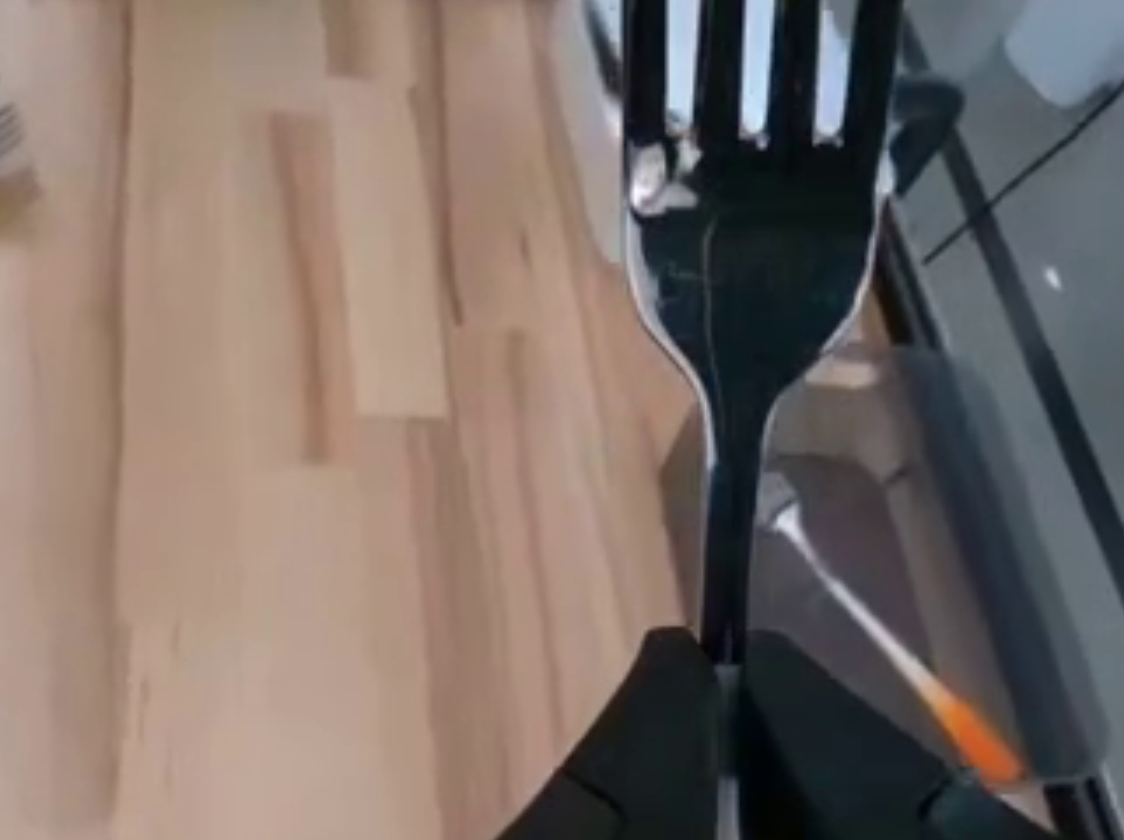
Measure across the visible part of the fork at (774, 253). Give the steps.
True span: about 2.0 cm
Edges: (625, 253), (870, 253)
Span in the image = 870 - 625 = 245 px
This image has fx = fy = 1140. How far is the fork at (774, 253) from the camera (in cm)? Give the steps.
Distance = focal length * true span / span in the image = 1140 * 2.0 / 245 = 9.3 cm
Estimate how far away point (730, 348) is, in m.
0.095
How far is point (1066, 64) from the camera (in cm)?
231.0
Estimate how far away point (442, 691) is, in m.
0.441
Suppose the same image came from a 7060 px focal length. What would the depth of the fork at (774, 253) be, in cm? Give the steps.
Distance = focal length * true span / span in the image = 7060 * 2.0 / 245 = 57.6 cm
